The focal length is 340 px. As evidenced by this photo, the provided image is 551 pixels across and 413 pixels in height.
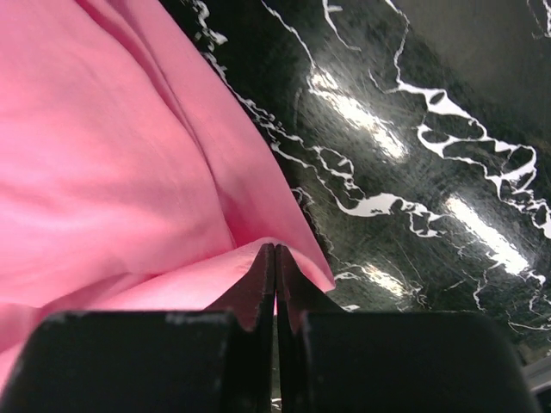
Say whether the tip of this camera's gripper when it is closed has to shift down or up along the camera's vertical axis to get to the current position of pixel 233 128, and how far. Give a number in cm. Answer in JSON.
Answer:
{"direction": "up", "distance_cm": 5.9}

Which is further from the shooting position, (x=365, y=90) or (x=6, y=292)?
(x=6, y=292)

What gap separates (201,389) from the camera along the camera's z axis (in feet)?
0.099

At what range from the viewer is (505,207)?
19.6 centimetres

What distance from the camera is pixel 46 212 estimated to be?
17.7 centimetres

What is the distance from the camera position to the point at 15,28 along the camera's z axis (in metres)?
0.133

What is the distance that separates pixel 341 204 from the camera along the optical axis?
0.192m

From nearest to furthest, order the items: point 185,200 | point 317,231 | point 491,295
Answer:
1. point 185,200
2. point 317,231
3. point 491,295

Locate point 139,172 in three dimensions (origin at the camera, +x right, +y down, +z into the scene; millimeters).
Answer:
(-70, -19, 169)

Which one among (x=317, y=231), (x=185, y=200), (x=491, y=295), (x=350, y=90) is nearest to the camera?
(x=350, y=90)

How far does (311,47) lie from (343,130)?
4.2 cm

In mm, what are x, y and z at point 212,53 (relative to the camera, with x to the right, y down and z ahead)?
(-29, -68, 147)

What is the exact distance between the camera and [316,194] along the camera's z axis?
188mm

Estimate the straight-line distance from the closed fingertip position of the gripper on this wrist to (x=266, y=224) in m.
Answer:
0.043

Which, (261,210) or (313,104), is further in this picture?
(261,210)

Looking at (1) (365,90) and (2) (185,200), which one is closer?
(1) (365,90)

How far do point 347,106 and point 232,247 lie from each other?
0.100m

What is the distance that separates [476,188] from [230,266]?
0.475ft

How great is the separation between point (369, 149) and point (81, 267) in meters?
0.178

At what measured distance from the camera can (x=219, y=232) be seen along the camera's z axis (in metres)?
0.192

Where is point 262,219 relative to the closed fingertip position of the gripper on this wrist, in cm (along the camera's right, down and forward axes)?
(-0.8, -1.4, 4.0)

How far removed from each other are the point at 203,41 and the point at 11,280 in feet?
0.581

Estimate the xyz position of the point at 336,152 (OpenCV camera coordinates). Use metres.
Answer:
(0.030, -0.030, 0.174)

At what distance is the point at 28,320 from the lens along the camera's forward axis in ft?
0.699

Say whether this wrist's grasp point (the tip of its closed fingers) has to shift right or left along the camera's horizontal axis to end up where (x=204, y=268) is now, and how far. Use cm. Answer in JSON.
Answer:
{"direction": "left", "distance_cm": 4.0}

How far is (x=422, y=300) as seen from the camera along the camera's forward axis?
24.0 cm

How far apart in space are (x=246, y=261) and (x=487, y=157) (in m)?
0.141
